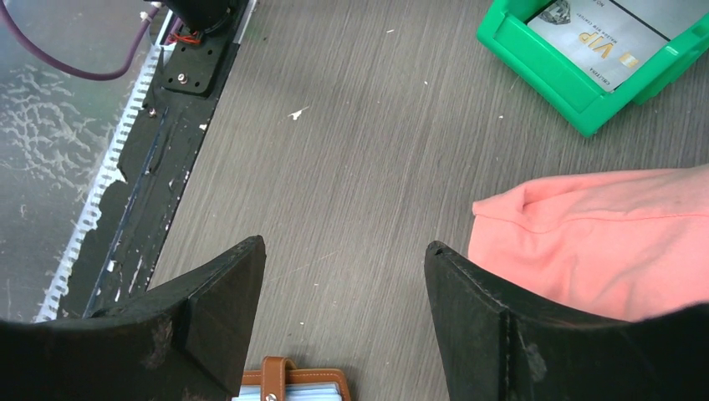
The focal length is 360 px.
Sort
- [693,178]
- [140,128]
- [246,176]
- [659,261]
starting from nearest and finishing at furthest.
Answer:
[659,261] < [693,178] < [246,176] < [140,128]

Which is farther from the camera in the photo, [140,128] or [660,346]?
[140,128]

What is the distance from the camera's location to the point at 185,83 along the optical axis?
0.401 meters

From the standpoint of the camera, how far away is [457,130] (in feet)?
1.007

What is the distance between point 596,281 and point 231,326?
203mm

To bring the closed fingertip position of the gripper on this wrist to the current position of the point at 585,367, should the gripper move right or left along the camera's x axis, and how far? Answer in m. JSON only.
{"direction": "right", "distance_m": 0.038}

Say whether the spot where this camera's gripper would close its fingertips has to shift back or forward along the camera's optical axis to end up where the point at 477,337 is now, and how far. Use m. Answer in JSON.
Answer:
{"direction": "back", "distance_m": 0.059}

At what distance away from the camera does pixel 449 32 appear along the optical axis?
1.085ft

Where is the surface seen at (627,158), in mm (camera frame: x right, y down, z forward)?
(205, -34, 264)

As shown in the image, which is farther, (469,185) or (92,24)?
(92,24)

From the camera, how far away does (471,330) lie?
9.5 centimetres

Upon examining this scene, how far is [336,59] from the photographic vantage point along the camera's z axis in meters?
0.360

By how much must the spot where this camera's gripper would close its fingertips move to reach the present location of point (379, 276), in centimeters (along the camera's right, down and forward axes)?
(2.7, 4.1, 14.8)

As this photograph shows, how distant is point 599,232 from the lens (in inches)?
8.62

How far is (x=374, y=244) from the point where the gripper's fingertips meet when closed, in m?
0.158

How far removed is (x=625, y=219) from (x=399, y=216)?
0.153 metres

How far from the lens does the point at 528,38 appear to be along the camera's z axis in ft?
0.856

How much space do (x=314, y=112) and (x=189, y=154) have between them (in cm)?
14.7

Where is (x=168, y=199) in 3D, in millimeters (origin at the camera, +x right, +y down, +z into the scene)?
(-192, -6, 381)

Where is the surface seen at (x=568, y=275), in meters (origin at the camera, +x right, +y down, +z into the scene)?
(0.136, 0.044, 0.224)

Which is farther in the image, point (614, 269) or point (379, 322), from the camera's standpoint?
point (379, 322)

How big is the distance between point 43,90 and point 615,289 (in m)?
0.661

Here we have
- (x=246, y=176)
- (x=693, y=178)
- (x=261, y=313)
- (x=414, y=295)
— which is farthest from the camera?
(x=246, y=176)

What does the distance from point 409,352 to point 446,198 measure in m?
0.125

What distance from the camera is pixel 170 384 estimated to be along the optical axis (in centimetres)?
7.4

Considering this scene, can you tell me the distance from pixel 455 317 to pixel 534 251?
0.163 meters

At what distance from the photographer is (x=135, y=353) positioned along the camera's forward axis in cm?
6.2
